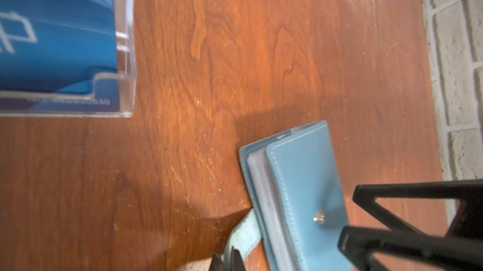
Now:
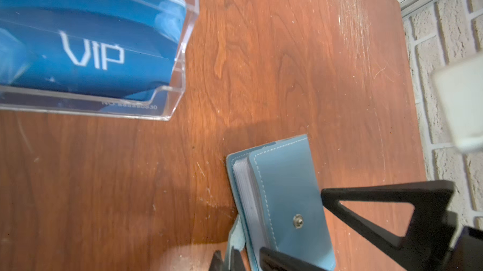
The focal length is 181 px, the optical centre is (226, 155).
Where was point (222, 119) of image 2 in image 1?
[202, 111]
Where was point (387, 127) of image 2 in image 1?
[400, 110]
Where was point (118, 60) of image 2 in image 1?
[27, 37]
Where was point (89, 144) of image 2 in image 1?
[20, 155]
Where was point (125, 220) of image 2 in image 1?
[77, 246]
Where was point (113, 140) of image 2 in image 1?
[54, 147]
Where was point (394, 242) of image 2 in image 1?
moved
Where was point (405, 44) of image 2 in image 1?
[421, 13]
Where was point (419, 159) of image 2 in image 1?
[433, 143]
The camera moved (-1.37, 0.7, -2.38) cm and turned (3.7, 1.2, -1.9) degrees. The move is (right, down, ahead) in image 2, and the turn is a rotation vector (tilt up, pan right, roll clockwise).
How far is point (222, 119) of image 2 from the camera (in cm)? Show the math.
Match in image 1: (202, 111)
Lens distortion: small
With the camera's turn undone = (202, 111) rotated by (-3.7, -1.2, 1.9) degrees = (200, 122)
Disparity in x = 200 − 222 = -22 px
Pixels from centre = 200 − 226 = -26 px
Depth = (focal length × move right − pixels from centre × move ahead) / disparity = (181 × (-1.37) − (-26) × (-2.38)) / (-22) = (-247.97 − 61.88) / (-22) = -309.85 / (-22) = 14.1 cm
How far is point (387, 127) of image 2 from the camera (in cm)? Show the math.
Match in image 1: (400, 110)
Lens distortion: small
With the camera's turn undone = (400, 110) rotated by (-3.7, -1.2, 1.9) degrees = (392, 128)
Disparity in x = 392 − 387 = 5 px, too small to triangulate
Depth ≈ 33.2 cm
